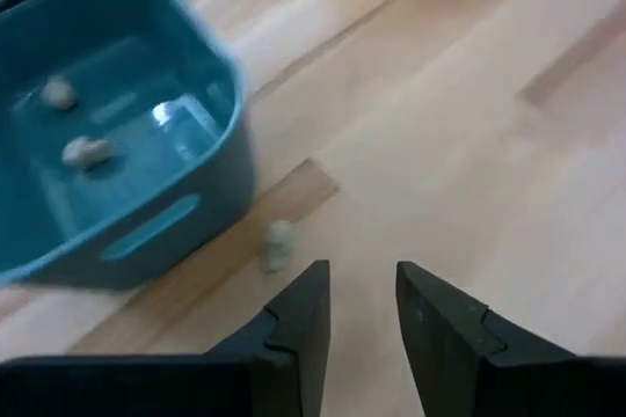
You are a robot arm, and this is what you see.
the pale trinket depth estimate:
15.8cm
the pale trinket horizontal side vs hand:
left
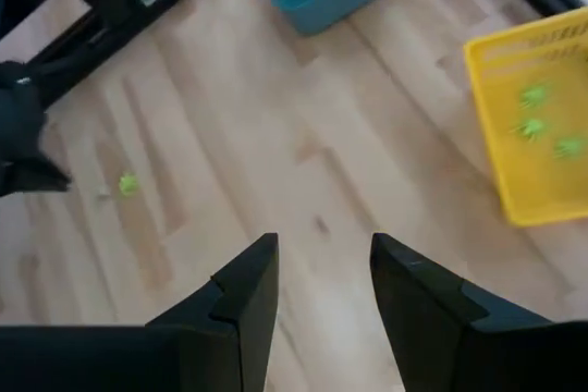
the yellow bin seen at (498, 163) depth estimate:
26.2cm
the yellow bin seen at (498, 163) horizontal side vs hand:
right
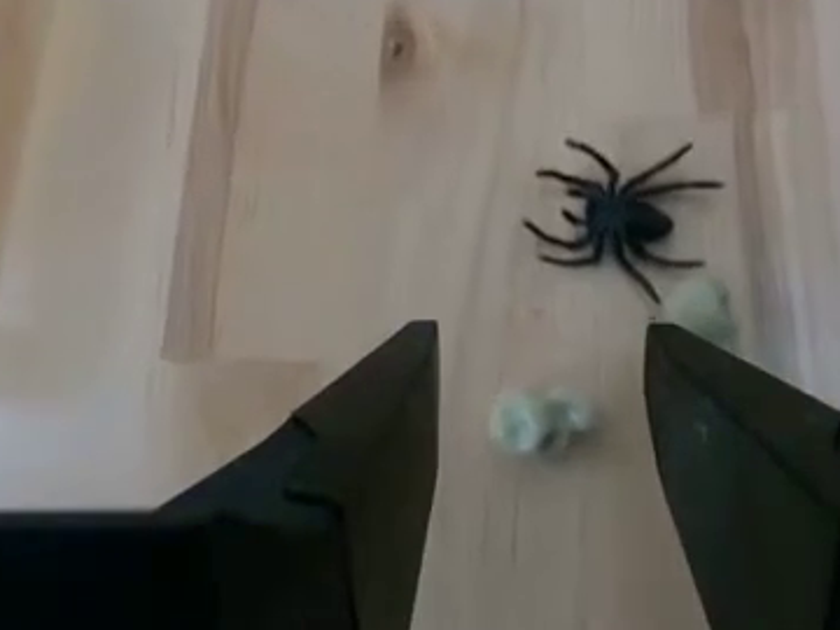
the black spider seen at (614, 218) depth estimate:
14.0cm
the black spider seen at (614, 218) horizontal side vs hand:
right
